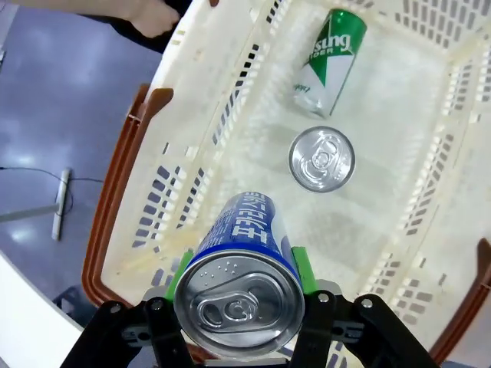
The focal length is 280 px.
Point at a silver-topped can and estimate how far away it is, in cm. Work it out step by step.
Position in the image: (322, 159)
Opposite edges: (288, 159), (354, 159)
Apparent size = 354 − 288 = 66 px
Actual size ≈ 5.1 cm
Distance from the camera = focal length × actual size / apparent size = 280 × 5.1 / 66 = 21.6 cm
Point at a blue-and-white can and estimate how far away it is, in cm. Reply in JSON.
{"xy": [242, 253], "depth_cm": 10.0}
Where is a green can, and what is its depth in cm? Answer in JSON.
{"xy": [330, 51], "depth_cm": 26.6}
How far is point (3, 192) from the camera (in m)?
1.719
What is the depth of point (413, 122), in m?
0.297
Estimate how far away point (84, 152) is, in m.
1.464
